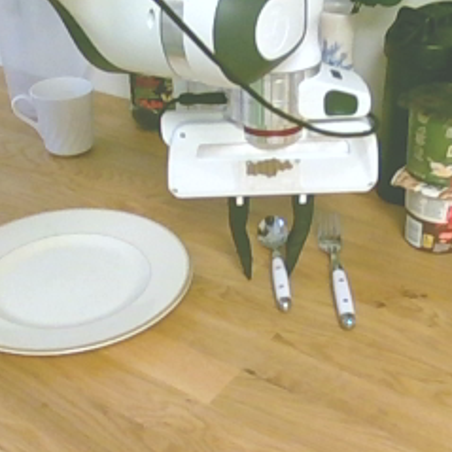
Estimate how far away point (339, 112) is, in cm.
64.3
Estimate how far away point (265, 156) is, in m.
0.682
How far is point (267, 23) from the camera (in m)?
0.527
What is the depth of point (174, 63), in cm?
54.7
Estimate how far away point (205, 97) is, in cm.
66.6
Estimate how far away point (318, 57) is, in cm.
63.0
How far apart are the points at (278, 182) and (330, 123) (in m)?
0.074
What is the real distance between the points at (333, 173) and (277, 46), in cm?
17.1
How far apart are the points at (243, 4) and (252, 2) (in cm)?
0.7
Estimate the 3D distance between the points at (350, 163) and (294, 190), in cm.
5.8
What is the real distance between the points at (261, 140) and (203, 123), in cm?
5.5
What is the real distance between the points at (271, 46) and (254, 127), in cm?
12.3
